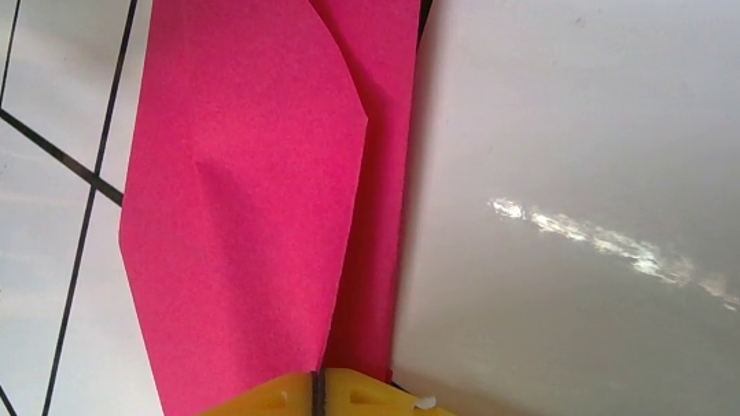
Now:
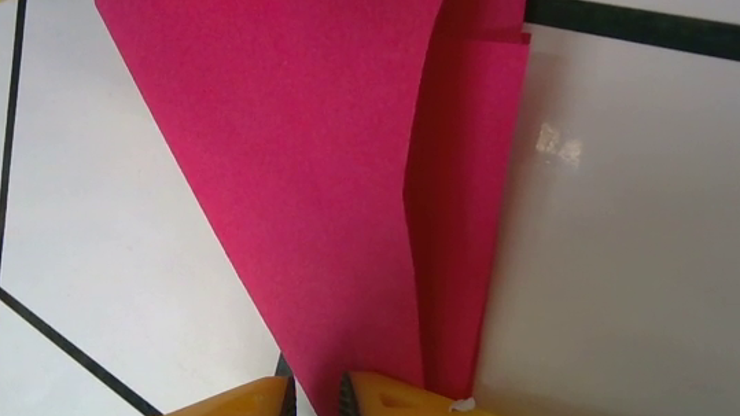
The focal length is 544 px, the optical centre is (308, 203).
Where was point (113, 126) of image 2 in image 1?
[128, 363]
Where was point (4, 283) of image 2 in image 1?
out of view
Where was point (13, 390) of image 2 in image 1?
out of view
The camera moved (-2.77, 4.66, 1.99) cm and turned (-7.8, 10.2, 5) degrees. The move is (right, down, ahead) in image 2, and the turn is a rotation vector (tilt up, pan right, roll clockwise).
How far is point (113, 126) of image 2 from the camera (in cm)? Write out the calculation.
Match in image 1: (128, 363)
Lens distortion: small
With the camera's turn undone = (128, 363) rotated by (7.8, -10.2, -5) degrees = (33, 314)
Disparity in y = 314 − 126 = 188 px
Pixels from centre = 314 − 203 = 111 px
Depth = (focal length × move down − pixels from centre × move ahead) / disparity = (544 × 4.66 − 111 × 1.99) / 188 = (2535.04 − 220.89) / 188 = 2314.15 / 188 = 12.3 cm
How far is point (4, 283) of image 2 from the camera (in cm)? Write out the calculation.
Match in image 1: out of view, so can't triangulate
Depth by eye ≈ 15.5 cm
